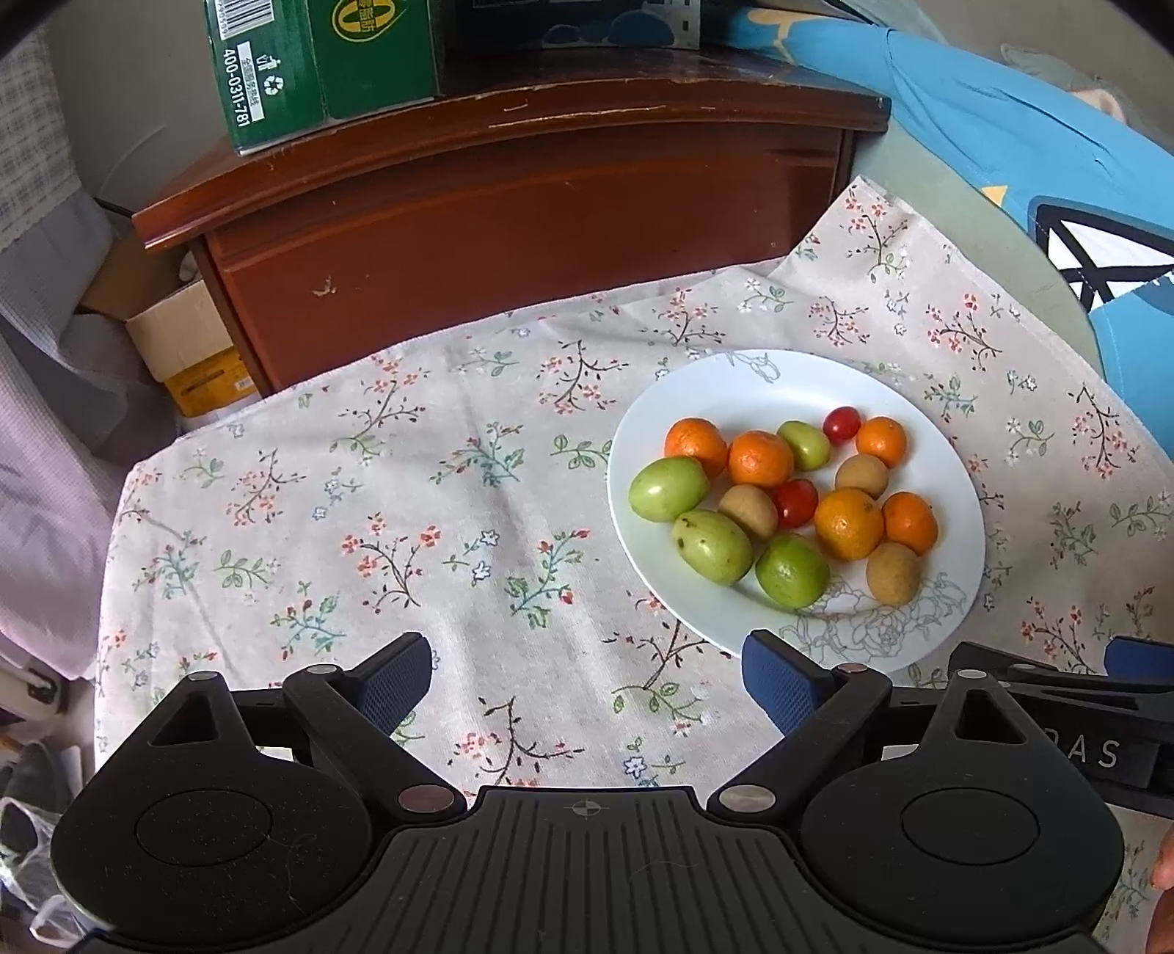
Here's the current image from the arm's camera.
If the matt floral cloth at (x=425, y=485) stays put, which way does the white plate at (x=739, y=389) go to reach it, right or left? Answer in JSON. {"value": "left"}
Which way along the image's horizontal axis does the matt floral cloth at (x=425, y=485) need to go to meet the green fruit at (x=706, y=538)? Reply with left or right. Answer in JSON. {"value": "right"}
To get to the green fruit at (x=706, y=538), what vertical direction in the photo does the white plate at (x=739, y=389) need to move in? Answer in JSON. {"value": "down"}
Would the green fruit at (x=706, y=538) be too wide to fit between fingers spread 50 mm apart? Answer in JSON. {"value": false}
